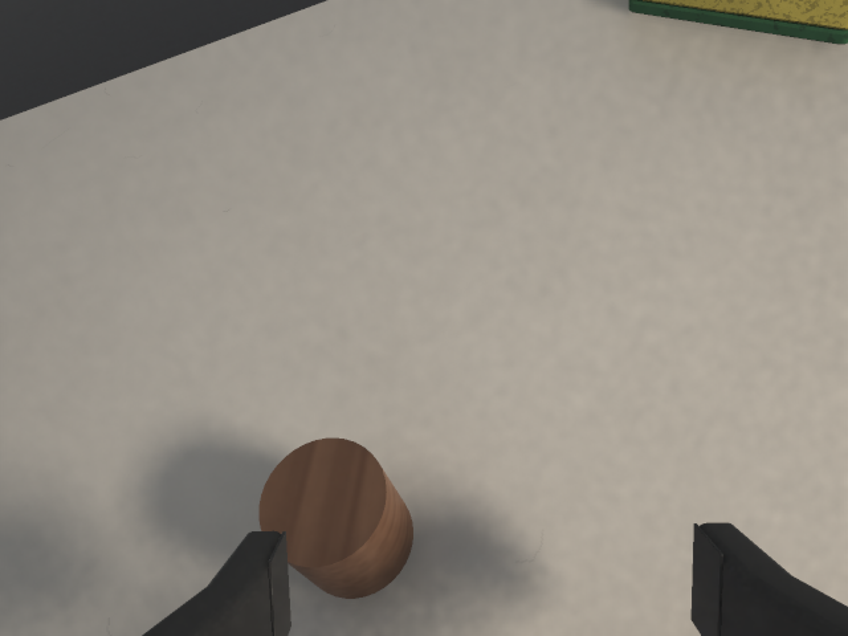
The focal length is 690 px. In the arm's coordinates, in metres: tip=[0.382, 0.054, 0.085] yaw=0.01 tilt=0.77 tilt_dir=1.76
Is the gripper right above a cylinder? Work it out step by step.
Cylinder: pixel (338, 517)
Spot straight below the gripper: (509, 617)
Gap right in the picture ≈ -0.038 m
Gap up in the picture ≈ 0.019 m
Picture right, in the arm's axes = (cos(yaw), sin(yaw)) = (cos(0.01), sin(0.01)) = (1.000, 0.010)
Picture up, in the arm's axes = (-sin(yaw), cos(yaw)) = (-0.010, 1.000)
Move = gap right × picture right + gap up × picture up = -0.038 × (1.000, 0.010) + 0.019 × (-0.010, 1.000) = (-0.038, 0.019) m
New position = tip + move = (0.382, 0.054) + (-0.038, 0.019) = (0.344, 0.073) m
Length of the move = √((-0.038)² + 0.019²) = 0.042 m
Lined up (within 0.02 m)? 0.042 ≥ 0.02, so no
